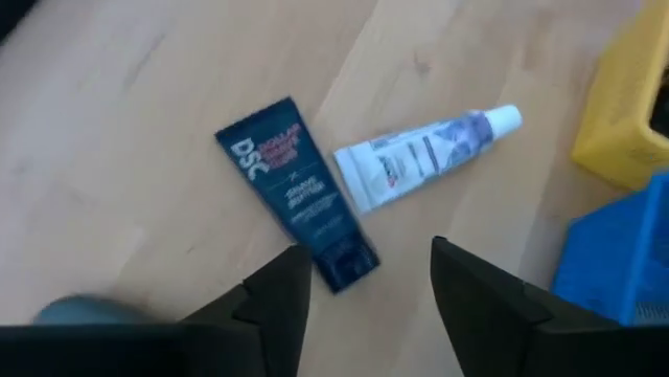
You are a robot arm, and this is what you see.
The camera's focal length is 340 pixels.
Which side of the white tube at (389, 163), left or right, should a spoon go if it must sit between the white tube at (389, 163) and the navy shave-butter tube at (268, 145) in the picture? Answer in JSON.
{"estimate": "left"}
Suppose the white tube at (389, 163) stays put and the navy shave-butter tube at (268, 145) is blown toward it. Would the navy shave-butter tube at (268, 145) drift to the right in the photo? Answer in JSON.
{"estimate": "yes"}
